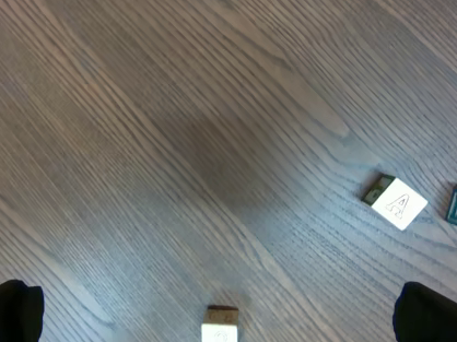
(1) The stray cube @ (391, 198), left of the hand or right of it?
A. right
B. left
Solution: A. right
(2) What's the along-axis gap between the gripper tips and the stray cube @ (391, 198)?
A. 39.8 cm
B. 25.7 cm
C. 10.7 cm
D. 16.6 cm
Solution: D. 16.6 cm
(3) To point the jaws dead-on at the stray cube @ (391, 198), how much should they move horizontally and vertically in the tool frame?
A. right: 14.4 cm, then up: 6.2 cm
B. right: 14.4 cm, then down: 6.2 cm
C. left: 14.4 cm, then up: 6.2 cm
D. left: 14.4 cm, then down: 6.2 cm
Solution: B. right: 14.4 cm, then down: 6.2 cm
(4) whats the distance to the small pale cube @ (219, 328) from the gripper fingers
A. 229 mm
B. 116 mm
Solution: A. 229 mm
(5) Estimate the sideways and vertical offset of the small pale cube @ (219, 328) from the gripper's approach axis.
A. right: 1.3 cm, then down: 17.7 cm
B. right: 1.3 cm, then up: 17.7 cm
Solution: A. right: 1.3 cm, then down: 17.7 cm
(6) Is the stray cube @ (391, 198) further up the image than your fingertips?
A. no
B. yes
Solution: B. yes
